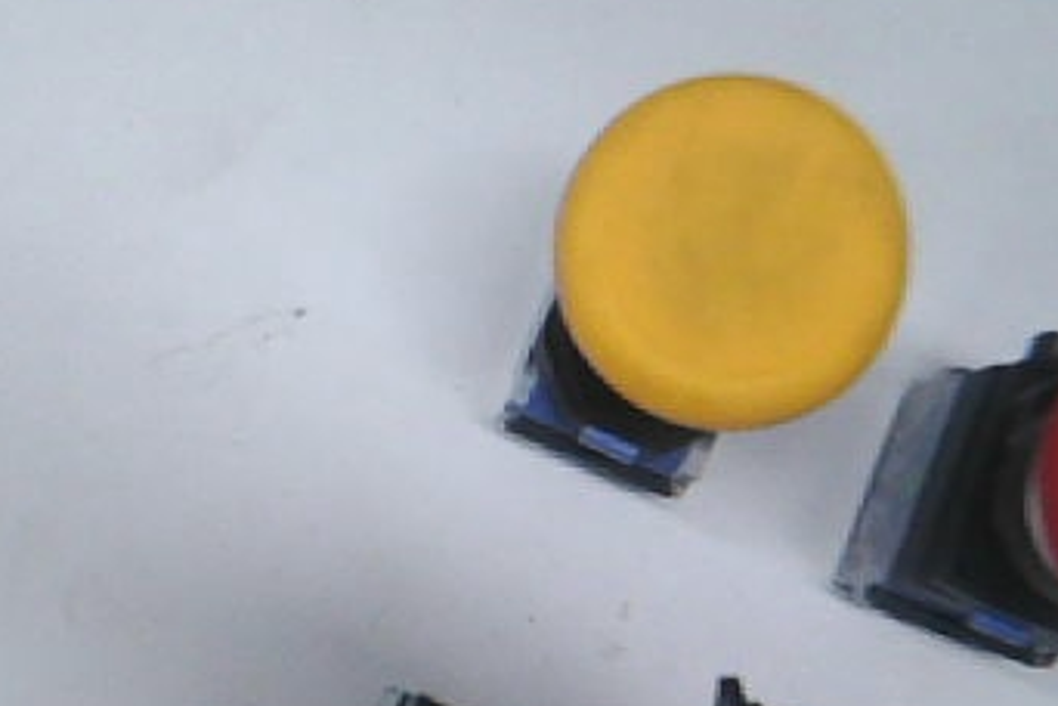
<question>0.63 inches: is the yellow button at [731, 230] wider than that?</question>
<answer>Yep</answer>
